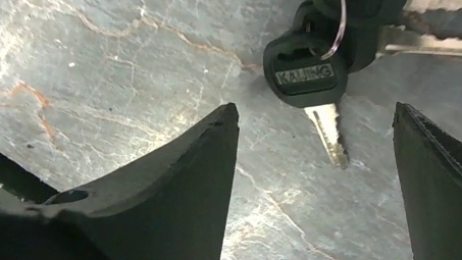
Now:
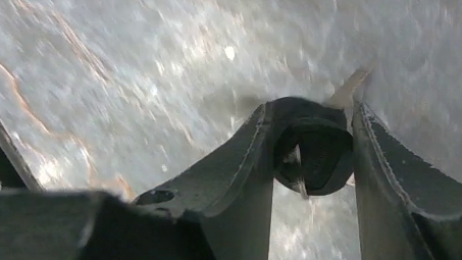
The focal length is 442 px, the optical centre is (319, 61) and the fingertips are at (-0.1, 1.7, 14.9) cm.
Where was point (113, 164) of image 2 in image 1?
[9, 69]
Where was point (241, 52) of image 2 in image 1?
out of view
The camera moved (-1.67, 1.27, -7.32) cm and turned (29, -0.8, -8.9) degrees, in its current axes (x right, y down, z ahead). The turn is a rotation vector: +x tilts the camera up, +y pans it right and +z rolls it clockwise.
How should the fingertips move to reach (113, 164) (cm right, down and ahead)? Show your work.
Same point in image 1: (9, 69)
Lens distortion: small
Without the rotation = (9, 69) rotated by (-29, 0.8, 8.9) degrees = (-34, 256)
Shift in x = -34 - 113 = -147 px
Pixels from centre = -34 - 319 = -353 px
Depth = (focal length * move right - pixels from centre * move ahead) / shift = (442 * (-1.67) - (-353) * (-7.32)) / (-147) = (-738.14 - 2583.96) / (-147) = -3322.1 / (-147) = 22.6 cm
Right of the camera = (x - centre x) * depth / focal length = (113 - 319) * 22.6 / 442 = -10.5 cm
Down from the camera = (y - centre y) * depth / focal length = (164 - 61) * 22.6 / 442 = 5.3 cm
From the fingertips = (right, down, depth) - fingertips = (-10.5, 5.3, 22.6) - (-0.1, 1.7, 14.9) = (-10.4, 3.6, 7.7) cm
If I closed now, would that point be between the fingertips? no
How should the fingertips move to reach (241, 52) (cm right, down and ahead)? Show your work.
Same point in image 1: out of view, so can't triangulate
Depth ~ 21.5 cm
Right of the camera = (x - centre x) * depth / focal length = (241 - 319) * 21.5 / 442 = -3.8 cm
Down from the camera = (y - centre y) * depth / focal length = (52 - 61) * 21.5 / 442 = -0.4 cm
From the fingertips = (right, down, depth) - fingertips = (-3.8, -0.4, 21.5) - (-0.1, 1.7, 14.9) = (-3.7, -2.1, 6.6) cm
If I closed now, would that point be between the fingertips? no
